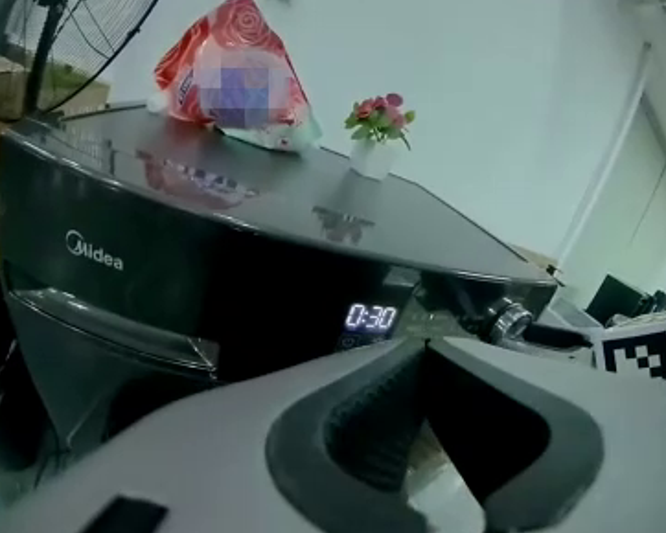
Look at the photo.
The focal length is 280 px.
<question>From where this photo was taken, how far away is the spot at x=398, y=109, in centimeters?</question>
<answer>42.2 centimeters</answer>
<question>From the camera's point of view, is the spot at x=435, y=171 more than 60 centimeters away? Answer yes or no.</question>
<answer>Yes</answer>
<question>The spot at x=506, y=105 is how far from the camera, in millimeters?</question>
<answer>853 millimeters</answer>
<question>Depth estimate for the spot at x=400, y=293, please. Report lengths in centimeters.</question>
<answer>21.8 centimeters</answer>
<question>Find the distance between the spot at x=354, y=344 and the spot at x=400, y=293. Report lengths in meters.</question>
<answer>0.057 meters</answer>
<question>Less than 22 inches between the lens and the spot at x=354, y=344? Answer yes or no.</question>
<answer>Yes</answer>
